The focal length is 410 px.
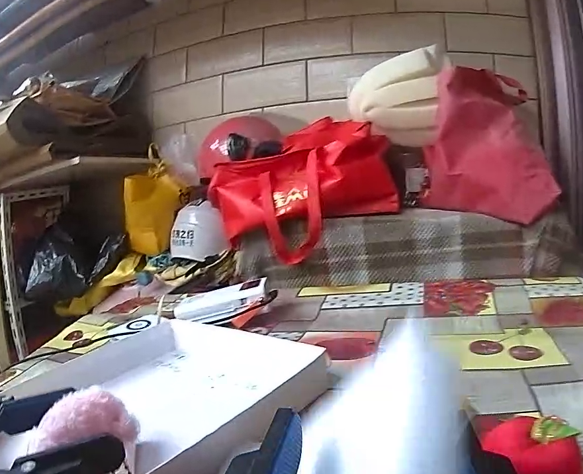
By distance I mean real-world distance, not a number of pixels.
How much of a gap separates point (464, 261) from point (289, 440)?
72.6 centimetres

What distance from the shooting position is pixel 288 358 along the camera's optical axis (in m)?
0.400

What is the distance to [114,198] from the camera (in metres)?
1.330

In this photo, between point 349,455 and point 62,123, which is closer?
point 349,455

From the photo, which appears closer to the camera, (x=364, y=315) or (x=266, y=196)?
(x=364, y=315)

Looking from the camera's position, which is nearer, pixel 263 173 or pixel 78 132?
pixel 263 173

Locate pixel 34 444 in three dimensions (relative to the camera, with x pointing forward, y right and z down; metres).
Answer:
(0.147, -0.127, 0.086)

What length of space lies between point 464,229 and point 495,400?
0.493m

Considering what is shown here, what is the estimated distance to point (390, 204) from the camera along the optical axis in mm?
842

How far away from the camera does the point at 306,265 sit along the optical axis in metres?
0.861

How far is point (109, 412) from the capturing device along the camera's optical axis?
0.553ft

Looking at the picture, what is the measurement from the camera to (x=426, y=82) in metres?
0.803

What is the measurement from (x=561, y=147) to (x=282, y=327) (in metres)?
0.725

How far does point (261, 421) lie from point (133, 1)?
4.804ft

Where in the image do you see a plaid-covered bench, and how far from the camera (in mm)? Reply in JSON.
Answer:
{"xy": [429, 246], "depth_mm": 774}

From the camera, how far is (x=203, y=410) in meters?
0.352

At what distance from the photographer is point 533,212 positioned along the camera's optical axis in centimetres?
65.7

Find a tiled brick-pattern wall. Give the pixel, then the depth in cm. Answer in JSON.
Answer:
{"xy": [362, 31], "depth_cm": 110.4}

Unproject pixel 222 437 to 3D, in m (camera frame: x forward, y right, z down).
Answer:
(0.256, -0.053, 0.135)

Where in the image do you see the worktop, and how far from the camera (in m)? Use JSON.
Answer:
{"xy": [568, 359], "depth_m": 0.341}
